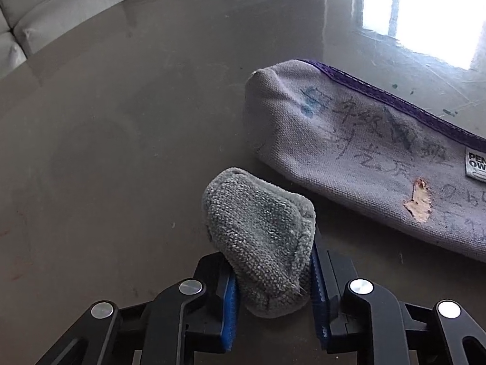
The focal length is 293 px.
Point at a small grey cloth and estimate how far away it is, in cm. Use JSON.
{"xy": [259, 239], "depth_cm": 9.4}
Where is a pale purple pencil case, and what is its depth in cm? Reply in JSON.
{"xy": [404, 168], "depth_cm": 14.2}
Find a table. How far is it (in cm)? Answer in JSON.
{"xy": [104, 132], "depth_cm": 19.9}
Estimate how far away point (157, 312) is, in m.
0.067
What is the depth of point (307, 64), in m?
0.172
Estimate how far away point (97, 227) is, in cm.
14.5
